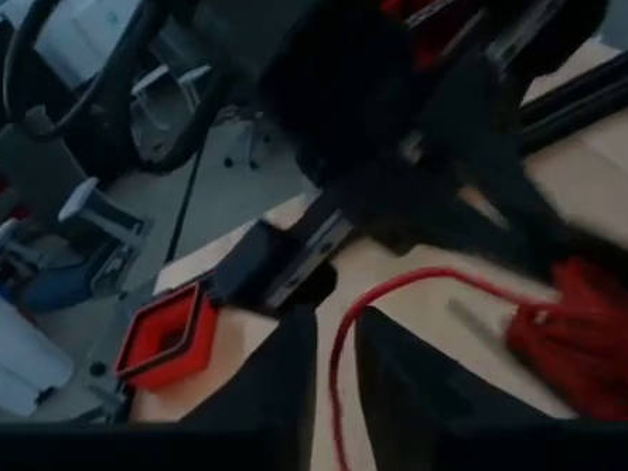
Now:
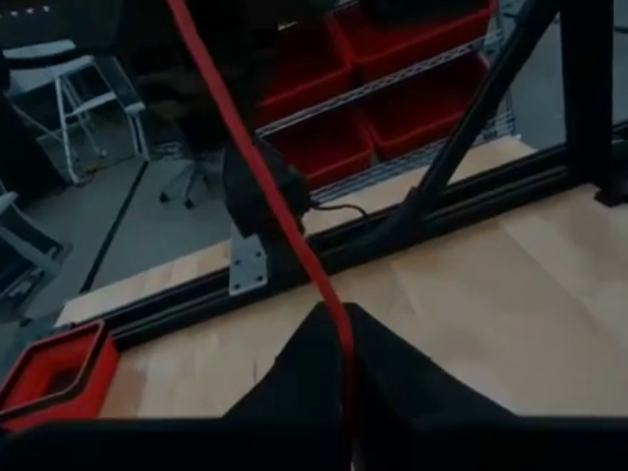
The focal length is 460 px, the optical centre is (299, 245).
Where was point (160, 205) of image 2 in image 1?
[226, 170]
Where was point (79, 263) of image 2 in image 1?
[161, 236]
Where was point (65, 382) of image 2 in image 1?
[175, 340]
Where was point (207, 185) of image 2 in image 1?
[269, 144]
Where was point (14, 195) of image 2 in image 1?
[95, 180]
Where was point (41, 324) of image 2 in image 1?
[137, 295]
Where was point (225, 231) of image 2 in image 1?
[296, 186]
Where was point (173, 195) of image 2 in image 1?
[237, 159]
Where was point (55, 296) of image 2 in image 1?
[145, 268]
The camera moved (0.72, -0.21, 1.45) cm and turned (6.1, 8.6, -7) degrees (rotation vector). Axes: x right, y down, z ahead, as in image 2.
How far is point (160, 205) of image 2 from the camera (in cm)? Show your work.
Match in image 1: (226, 170)
Lens distortion: small
Corrected for the turn = (226, 170) rotated by (-6.1, -8.6, 7) degrees = (162, 205)
Disparity in x = 162 - 160 = 2 px, too small to triangulate
Depth by eye ~ 320.9 cm
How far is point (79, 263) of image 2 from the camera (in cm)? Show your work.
Match in image 1: (161, 236)
Lens distortion: small
Corrected for the turn = (161, 236) rotated by (-6.1, -8.6, 7) degrees = (81, 264)
Disparity in x = 81 - 79 = 2 px, too small to triangulate
Depth by eye ~ 286.0 cm
